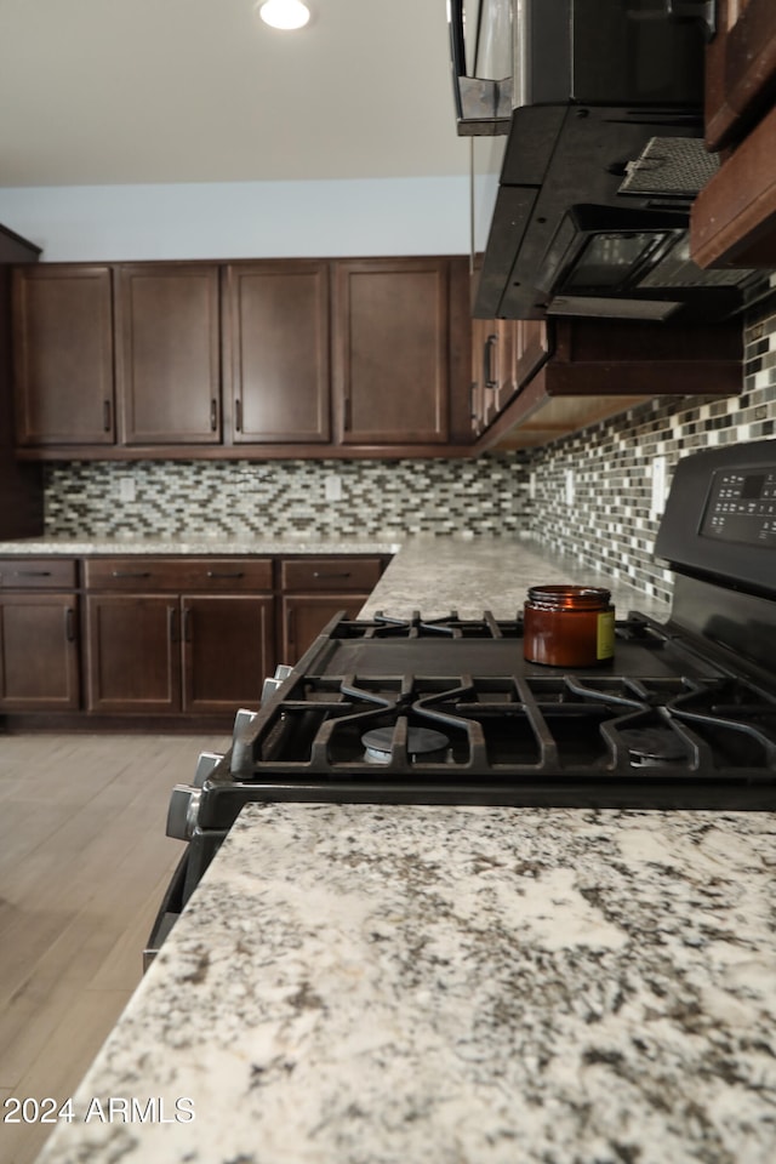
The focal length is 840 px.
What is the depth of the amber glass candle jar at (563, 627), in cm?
104.7
